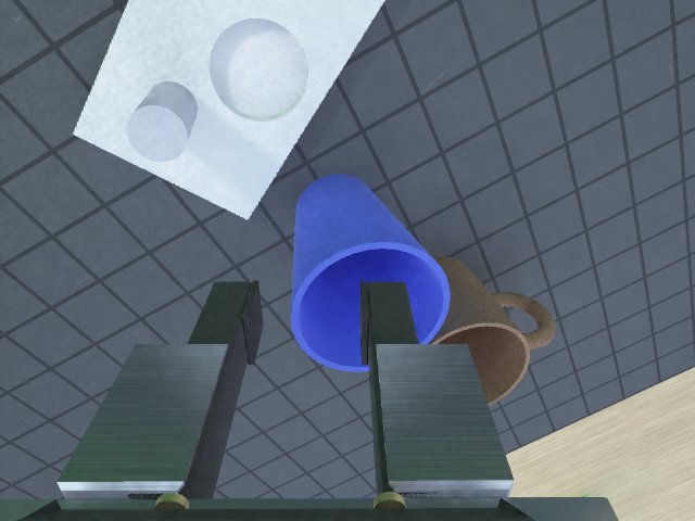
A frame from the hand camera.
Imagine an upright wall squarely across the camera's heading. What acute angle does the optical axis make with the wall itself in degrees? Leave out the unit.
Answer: 34
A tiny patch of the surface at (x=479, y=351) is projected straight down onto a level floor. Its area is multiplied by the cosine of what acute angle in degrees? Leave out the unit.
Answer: 88
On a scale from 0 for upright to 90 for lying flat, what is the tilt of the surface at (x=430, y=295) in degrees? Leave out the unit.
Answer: 6
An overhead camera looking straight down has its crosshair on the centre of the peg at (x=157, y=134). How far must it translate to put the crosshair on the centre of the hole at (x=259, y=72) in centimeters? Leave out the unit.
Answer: 4.4
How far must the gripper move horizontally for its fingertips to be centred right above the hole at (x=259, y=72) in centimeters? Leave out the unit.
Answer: 4.4
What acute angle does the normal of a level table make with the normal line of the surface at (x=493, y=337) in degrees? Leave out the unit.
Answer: 88
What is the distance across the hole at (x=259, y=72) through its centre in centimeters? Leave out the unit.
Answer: 4.6
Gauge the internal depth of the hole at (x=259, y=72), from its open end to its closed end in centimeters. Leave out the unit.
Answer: 0.9
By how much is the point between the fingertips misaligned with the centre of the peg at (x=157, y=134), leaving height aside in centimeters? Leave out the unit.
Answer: 5.8
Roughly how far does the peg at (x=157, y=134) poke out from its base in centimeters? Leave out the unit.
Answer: 4.4
